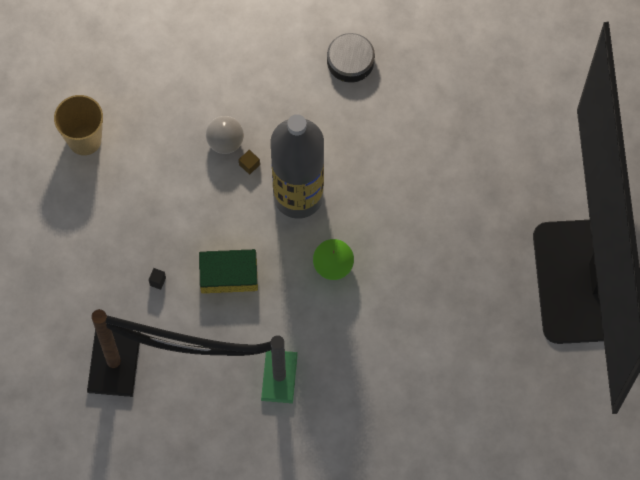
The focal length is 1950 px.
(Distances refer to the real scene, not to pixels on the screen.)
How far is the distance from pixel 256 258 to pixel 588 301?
571mm

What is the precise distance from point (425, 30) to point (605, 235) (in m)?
0.61

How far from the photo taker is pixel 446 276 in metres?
3.35

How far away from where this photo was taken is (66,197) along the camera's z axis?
339.5 centimetres

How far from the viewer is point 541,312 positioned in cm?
331.5

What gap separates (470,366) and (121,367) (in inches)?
23.17

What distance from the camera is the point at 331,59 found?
3.45 m

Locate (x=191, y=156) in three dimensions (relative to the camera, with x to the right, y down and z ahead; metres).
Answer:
(-0.226, -0.147, 3.423)

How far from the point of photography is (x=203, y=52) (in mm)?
3493

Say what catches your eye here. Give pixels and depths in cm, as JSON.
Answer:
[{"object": "can", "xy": [350, 57], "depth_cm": 345.2}, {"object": "bottle", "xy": [297, 167], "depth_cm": 316.6}]

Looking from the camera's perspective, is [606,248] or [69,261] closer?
[606,248]

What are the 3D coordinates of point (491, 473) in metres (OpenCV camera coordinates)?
(0.284, 0.387, 3.225)

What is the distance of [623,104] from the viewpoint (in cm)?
346.0

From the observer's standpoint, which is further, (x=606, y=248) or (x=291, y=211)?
(x=291, y=211)

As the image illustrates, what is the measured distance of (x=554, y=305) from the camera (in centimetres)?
331.8

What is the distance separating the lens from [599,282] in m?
3.19

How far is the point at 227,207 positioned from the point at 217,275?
0.14m
